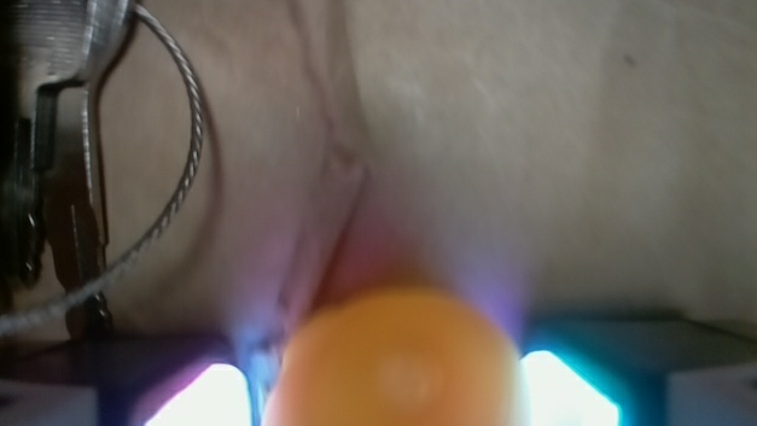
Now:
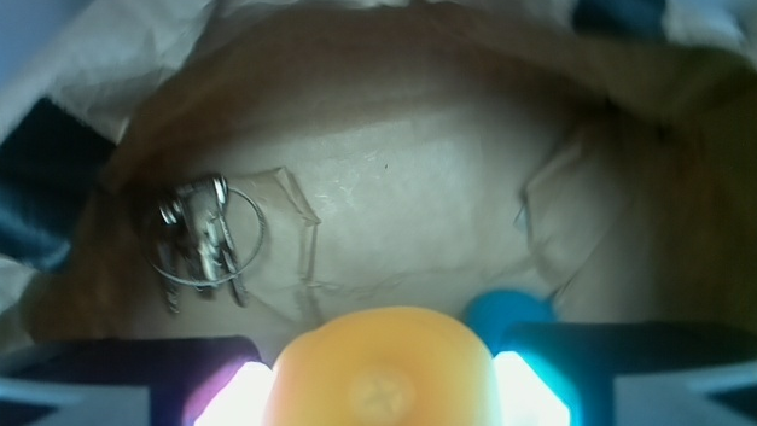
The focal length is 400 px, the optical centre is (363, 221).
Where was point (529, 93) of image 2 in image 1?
out of view
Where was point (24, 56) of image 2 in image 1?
out of view
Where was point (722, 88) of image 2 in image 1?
out of view
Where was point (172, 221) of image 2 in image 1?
out of view
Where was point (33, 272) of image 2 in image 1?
out of view
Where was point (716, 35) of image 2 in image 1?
out of view
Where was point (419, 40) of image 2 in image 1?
out of view
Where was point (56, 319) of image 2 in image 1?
out of view
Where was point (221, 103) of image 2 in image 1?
out of view
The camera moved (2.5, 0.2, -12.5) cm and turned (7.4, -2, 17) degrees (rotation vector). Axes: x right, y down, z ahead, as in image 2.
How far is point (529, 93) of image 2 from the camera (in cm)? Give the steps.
In image 1: out of view, so can't triangulate
Depth ≈ 17.6 cm
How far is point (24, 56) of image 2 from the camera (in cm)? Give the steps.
In image 1: out of view, so can't triangulate
Depth ≈ 18.5 cm
